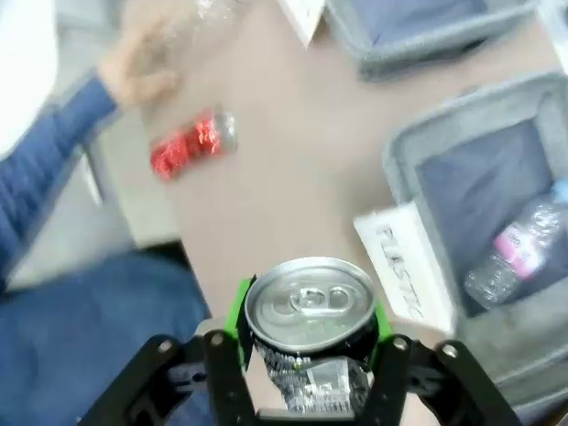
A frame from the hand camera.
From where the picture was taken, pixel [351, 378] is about 112 millimetres away.
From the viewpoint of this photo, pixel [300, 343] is 114 millimetres away.
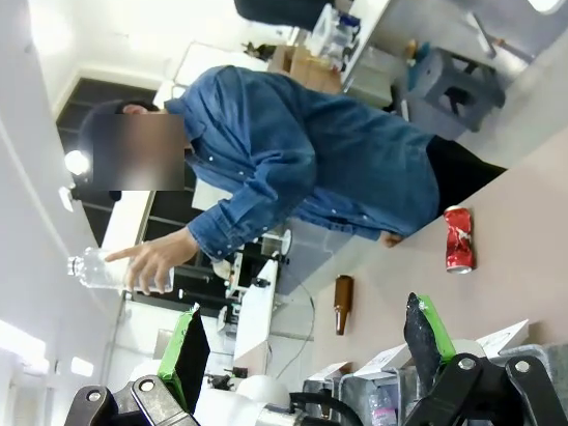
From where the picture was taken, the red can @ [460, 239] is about 669 millimetres away.
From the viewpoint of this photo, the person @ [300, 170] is 775 millimetres away.
